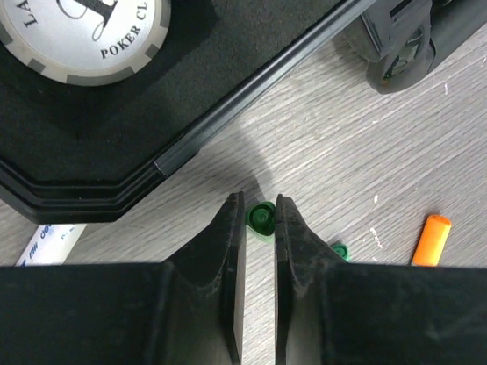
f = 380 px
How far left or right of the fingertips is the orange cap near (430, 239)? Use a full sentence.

For the fingers to line up with the orange cap near (430, 239), the hand should shift 9.5 centimeters to the right.

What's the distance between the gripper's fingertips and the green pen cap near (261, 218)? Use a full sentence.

The straight-line distance between the gripper tips and the green pen cap near (261, 218) is 1.2 centimeters.

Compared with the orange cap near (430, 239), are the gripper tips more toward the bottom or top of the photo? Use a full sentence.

The gripper tips are closer to the top edge than the orange cap near (430, 239).

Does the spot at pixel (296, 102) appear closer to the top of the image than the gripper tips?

Yes.

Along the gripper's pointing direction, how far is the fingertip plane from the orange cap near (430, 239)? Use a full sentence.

The forward distance from the fingertips along the tool axis to the orange cap near (430, 239) is 1.7 centimeters.

